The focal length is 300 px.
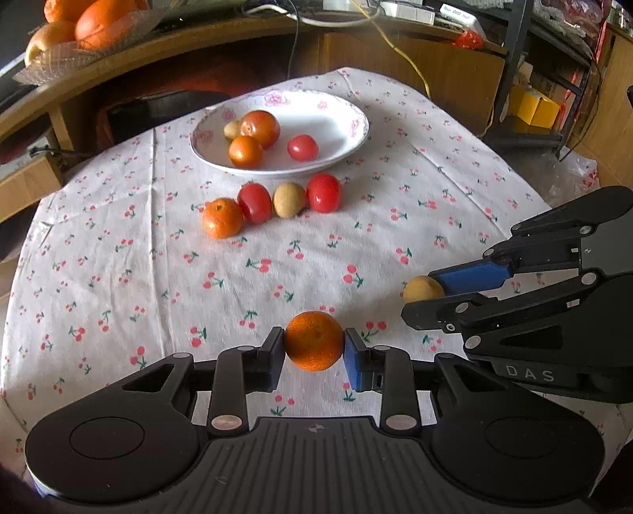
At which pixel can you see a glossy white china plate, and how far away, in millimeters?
[344,106], 302 millimeters

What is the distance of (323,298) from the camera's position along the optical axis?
0.196 m

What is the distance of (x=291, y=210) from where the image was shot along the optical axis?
0.228 meters

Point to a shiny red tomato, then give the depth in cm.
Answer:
(302,147), 25.8 cm

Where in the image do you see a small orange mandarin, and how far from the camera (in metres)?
(314, 341), 0.141 metres

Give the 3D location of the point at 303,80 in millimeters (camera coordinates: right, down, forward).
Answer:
(-17, -266, 362)

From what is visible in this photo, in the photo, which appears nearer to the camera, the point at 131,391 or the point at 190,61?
the point at 131,391

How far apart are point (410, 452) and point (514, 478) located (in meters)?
0.023

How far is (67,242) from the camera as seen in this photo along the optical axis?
8.58 inches

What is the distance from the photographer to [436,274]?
0.575 feet

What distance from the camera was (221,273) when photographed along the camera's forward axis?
206 millimetres

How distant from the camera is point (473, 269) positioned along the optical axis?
0.499ft

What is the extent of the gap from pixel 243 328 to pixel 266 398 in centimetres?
4.8

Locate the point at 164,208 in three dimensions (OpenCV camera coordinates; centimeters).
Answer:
(-14.0, -5.5, 24.6)

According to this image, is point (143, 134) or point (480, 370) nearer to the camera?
point (480, 370)

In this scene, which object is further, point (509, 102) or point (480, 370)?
point (509, 102)

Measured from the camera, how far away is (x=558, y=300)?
0.083m

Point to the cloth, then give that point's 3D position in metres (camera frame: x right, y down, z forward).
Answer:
[118, 245], at (-0.174, -0.019, 0.219)

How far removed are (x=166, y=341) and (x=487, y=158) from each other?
381 mm

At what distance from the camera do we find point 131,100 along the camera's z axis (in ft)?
1.080

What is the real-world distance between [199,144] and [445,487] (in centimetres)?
30.4
